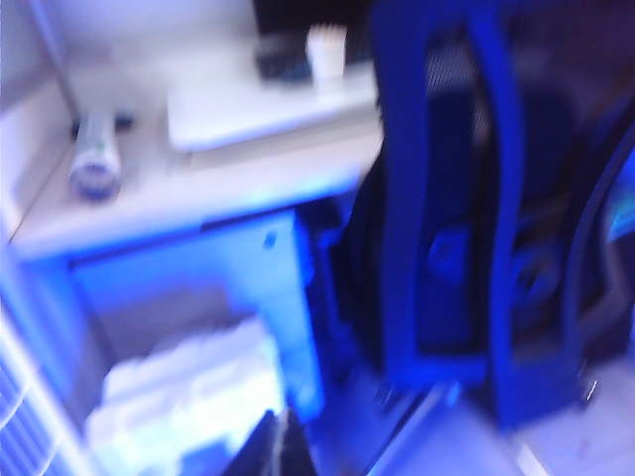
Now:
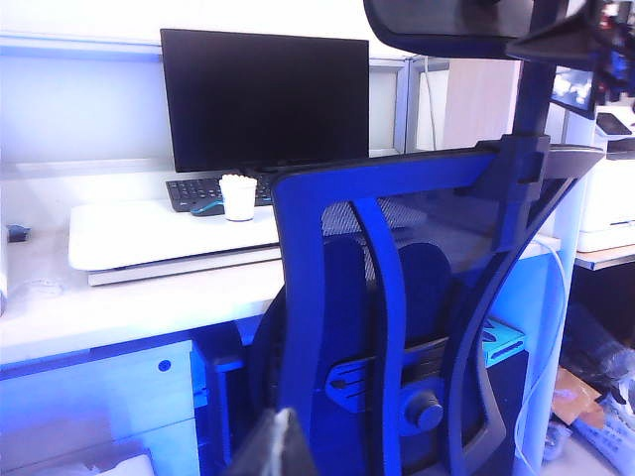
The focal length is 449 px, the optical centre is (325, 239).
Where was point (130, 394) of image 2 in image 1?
[241, 267]
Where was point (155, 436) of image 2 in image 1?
[266, 307]
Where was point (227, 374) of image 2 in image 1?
[330, 249]
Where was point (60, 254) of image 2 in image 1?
[162, 137]
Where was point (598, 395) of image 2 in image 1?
out of view
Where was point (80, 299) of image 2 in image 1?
[186, 178]
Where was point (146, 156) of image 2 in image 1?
[231, 29]
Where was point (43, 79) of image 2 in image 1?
out of view
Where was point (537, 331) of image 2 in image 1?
out of view
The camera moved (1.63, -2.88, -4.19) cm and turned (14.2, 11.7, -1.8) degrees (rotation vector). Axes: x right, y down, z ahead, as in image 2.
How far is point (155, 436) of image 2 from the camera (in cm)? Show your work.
Same point in image 1: (266, 307)
Lens distortion: small
Corrected for the turn = (266, 307) rotated by (-14.2, -11.7, 1.8) degrees = (156, 432)
Parallax in y = 432 − 436 = -4 px, too small to triangulate
Estimated depth ≈ 88.6 cm
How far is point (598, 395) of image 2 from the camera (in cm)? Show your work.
Same point in image 1: out of view, so can't triangulate
Estimated depth ≈ 138.0 cm
